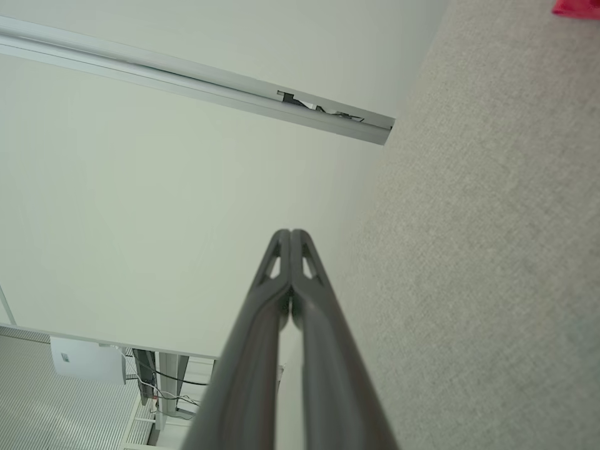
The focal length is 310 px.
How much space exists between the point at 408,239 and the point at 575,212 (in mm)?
136

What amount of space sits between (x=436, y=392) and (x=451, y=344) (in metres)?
0.03

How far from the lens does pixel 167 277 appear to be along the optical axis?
94.0 centimetres

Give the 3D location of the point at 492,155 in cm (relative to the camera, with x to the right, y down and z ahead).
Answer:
(12.2, -4.5, 19.4)

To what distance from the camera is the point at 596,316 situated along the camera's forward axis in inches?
4.84

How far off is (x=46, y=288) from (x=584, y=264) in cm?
126.3

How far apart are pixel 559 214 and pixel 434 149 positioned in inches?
5.15

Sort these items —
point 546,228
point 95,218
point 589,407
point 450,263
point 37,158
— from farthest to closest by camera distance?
1. point 95,218
2. point 37,158
3. point 450,263
4. point 546,228
5. point 589,407

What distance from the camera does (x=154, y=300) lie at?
3.272 feet

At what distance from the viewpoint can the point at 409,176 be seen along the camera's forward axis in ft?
0.97

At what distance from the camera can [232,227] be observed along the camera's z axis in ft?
2.72

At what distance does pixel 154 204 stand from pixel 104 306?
493 mm

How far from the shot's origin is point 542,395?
13.7 centimetres

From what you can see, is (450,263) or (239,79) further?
(239,79)

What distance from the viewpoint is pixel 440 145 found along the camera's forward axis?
254 millimetres

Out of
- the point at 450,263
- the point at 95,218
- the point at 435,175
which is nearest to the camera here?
the point at 450,263

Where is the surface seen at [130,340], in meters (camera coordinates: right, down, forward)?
(-0.626, 0.429, 1.114)

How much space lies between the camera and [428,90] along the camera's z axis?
30.5 cm

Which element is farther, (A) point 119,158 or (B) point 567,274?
(A) point 119,158

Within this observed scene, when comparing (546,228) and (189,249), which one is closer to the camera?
(546,228)

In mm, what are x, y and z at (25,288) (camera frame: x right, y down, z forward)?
(-890, 206, 948)

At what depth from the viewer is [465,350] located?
18.4 centimetres

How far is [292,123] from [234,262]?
45.1 centimetres
